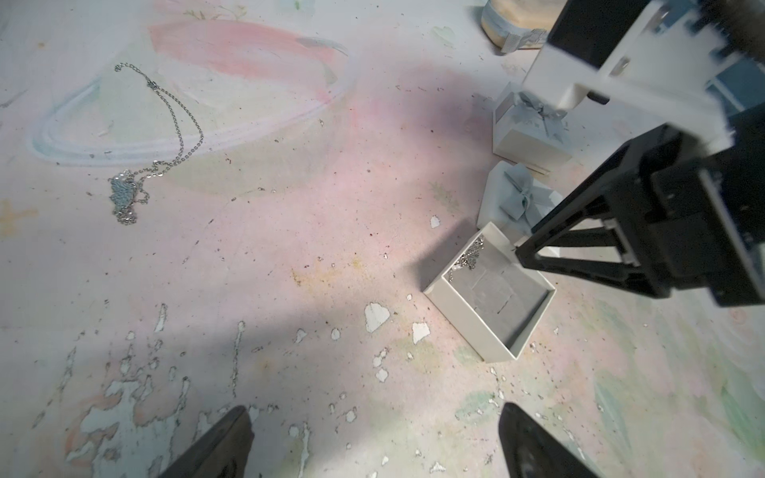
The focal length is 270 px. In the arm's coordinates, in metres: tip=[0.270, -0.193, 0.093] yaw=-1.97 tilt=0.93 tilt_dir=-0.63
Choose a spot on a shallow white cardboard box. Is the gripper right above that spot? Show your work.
Shallow white cardboard box: pixel (442, 294)
Going straight down, the gripper lands at: (336, 399)
Error right in the image ≈ 0.073 m
Error up in the image ≈ 0.064 m
Image right, in the arm's axes = (cos(yaw), sin(yaw)) = (cos(-1.97), sin(-1.97)) = (-0.389, -0.921)
Image up, in the arm's axes = (-sin(yaw), cos(yaw)) = (0.921, -0.389)
Move = error right × image right + error up × image up = 0.073 × (-0.389, -0.921) + 0.064 × (0.921, -0.389) = (0.031, -0.092) m
Goal = tip + move = (0.270, -0.193) + (0.031, -0.092) = (0.301, -0.285) m
Distance to move = √(0.031² + (-0.092)²) = 0.097 m
Lined up (within 0.02 m)? 0.097 ≥ 0.02, so no
